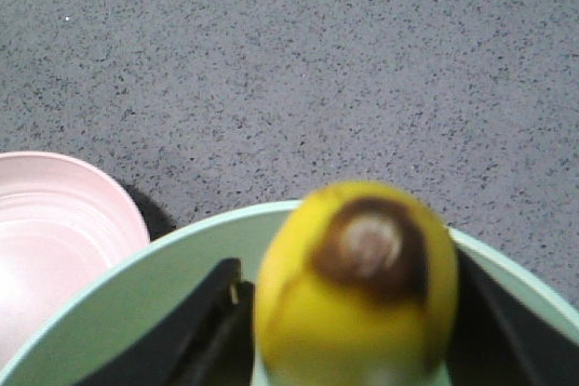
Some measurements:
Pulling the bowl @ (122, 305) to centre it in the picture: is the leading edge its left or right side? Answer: Right.
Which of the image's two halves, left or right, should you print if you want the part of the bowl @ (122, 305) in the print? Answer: Left.
